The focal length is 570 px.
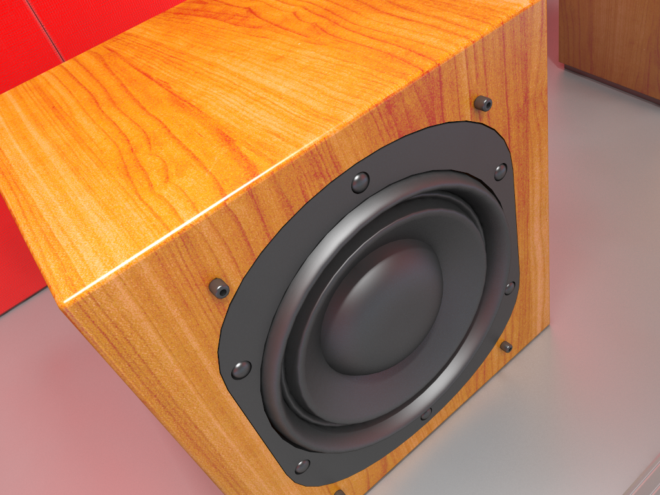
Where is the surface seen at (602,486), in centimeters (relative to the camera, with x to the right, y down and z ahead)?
(23, 20, 49)

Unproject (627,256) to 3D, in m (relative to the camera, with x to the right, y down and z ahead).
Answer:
(0.34, 0.01, 0.66)

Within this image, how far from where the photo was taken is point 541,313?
23.3 inches

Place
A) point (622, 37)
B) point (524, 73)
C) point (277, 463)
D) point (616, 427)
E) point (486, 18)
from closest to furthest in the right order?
point (486, 18) → point (524, 73) → point (277, 463) → point (616, 427) → point (622, 37)

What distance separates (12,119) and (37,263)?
8.8 inches

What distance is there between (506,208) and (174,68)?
29cm

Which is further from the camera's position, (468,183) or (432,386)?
(432,386)

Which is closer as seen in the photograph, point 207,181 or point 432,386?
point 207,181

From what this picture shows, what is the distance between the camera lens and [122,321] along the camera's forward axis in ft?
0.98

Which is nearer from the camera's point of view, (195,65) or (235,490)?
(235,490)

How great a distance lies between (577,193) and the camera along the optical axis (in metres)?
0.75

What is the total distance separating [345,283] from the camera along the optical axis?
1.36 ft

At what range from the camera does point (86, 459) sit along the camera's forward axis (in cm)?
65

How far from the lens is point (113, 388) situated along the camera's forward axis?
72cm

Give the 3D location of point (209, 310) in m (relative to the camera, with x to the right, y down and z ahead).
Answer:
(-0.07, 0.04, 0.33)

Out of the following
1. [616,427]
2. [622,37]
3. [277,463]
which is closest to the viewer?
[277,463]

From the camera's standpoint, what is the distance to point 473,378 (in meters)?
0.56

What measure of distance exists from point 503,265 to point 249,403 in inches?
9.7

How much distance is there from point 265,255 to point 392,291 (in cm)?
12

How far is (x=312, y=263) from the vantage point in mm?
357

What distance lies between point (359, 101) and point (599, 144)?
1.96ft

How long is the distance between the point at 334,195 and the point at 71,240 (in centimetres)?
15

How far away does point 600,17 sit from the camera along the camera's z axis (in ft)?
2.78
